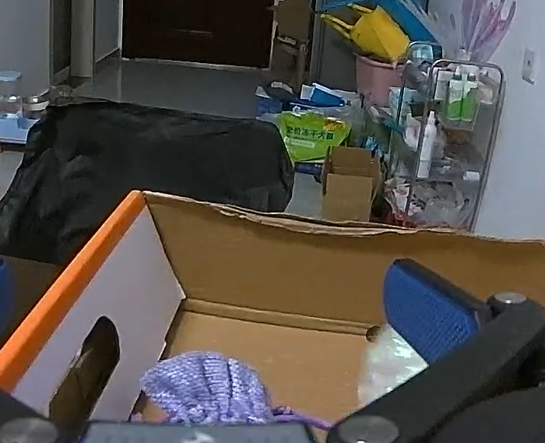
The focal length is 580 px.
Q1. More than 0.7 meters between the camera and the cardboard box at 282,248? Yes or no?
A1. no

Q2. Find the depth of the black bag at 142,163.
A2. 1.011 meters

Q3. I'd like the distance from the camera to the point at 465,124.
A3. 1.682 meters

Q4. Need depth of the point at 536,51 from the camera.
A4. 1.472 meters

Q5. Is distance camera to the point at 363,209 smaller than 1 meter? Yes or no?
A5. no

